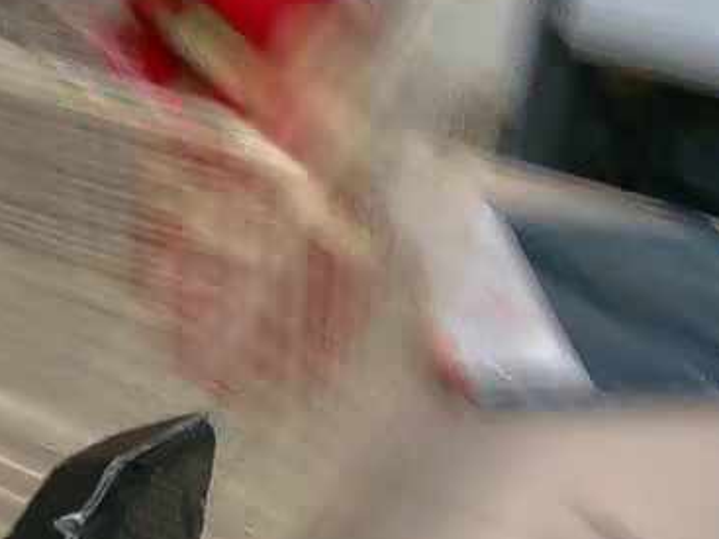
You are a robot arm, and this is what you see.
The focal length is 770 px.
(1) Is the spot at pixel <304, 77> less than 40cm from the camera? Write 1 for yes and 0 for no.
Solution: 1
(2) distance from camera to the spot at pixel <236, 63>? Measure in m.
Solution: 0.176m
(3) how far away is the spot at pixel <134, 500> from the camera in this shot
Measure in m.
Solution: 0.075m
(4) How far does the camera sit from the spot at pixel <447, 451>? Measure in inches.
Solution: 12.1in
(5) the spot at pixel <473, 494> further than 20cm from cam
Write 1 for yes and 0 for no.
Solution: 1
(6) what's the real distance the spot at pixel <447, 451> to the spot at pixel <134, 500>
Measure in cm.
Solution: 24.5cm
